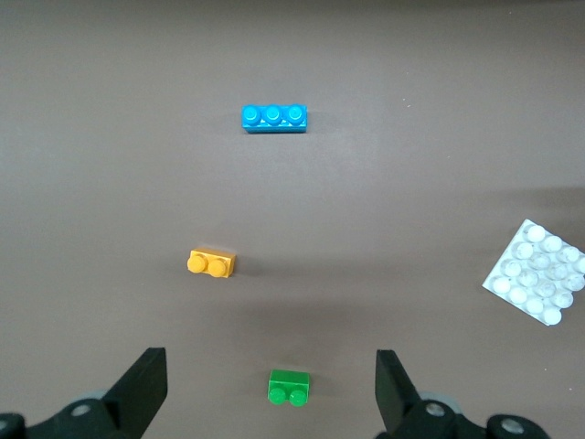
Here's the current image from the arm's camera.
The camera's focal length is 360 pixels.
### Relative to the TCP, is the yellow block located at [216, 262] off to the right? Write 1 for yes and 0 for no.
0

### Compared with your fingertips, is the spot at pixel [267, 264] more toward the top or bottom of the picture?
top

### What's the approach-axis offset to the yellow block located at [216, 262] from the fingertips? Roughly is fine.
36 cm

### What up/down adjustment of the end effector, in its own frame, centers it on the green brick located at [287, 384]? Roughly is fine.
down: 22 cm

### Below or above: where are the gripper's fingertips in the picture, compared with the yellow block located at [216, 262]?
below

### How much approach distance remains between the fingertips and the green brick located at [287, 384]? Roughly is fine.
37 cm

